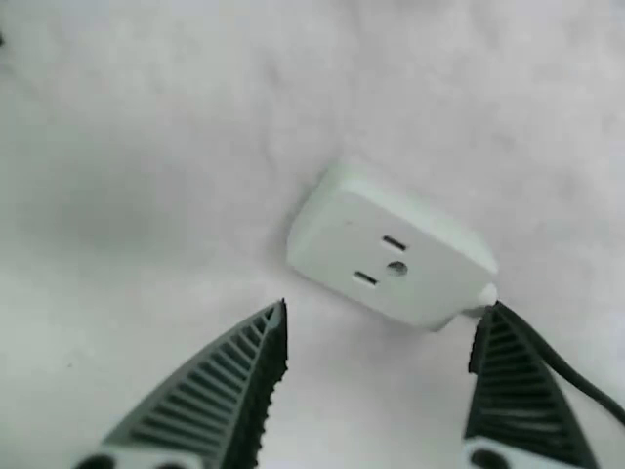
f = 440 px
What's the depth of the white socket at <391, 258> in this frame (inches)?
Roughly 5 in from the viewpoint.

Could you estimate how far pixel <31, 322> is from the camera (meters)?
Depth: 0.15 m.

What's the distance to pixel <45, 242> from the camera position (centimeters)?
Somewhere near 13 cm.

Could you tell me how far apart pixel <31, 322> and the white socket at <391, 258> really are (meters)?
approx 0.12 m

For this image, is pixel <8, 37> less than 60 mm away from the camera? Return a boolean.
False

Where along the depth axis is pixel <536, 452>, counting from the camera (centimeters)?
7 cm from the camera.

